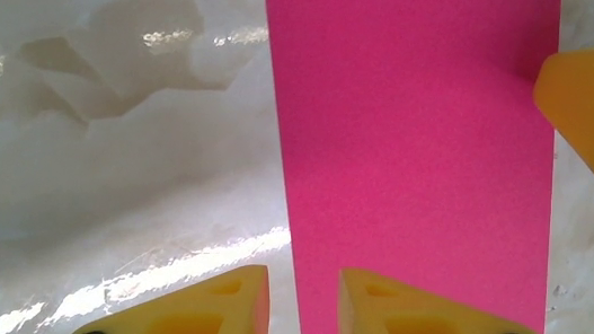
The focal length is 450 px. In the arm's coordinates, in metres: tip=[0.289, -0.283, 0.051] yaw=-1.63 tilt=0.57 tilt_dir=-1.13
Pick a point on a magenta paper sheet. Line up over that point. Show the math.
Magenta paper sheet: at (410, 77)
Spot straight below the gripper: (240, 224)
Gap right in the picture ≈ 0.059 m
Gap up in the picture ≈ 0.040 m
Picture right, in the arm's axes = (cos(yaw), sin(yaw)) = (cos(-1.63), sin(-1.63)) = (-0.059, -0.998)
Picture up, in the arm's axes = (-sin(yaw), cos(yaw)) = (0.998, -0.059)
Move = gap right × picture right + gap up × picture up = 0.059 × (-0.059, -0.998) + 0.040 × (0.998, -0.059) = (0.036, -0.061) m
Target = tip + move = (0.289, -0.283) + (0.036, -0.061) = (0.325, -0.344) m
Distance to move = √(0.036² + (-0.061)²) = 0.071 m
Lined up to begin with (within 0.02 m)? 0.071 ≥ 0.02, so no
